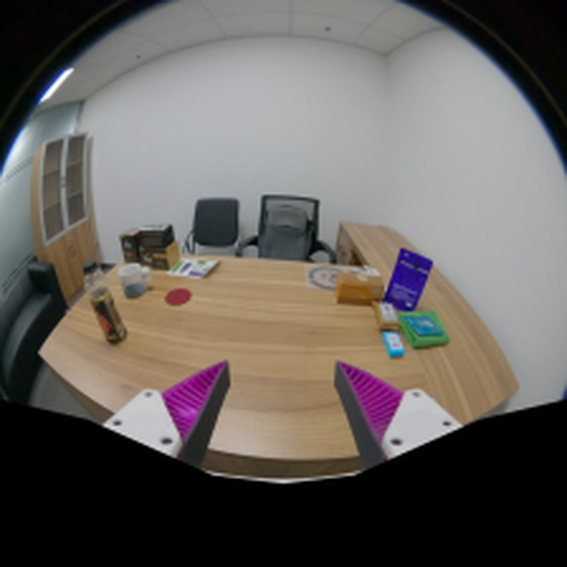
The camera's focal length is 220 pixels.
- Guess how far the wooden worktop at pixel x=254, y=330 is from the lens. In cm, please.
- 56.1 cm.
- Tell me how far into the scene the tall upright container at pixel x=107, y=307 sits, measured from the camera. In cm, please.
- 40.2 cm.
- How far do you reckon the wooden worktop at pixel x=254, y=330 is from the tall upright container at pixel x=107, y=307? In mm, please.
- 390 mm.
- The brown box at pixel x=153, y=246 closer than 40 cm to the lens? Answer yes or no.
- No.
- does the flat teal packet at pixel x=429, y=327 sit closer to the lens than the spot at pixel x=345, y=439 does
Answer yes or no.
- No.
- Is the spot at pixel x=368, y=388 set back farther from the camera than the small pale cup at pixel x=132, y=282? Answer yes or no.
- No.
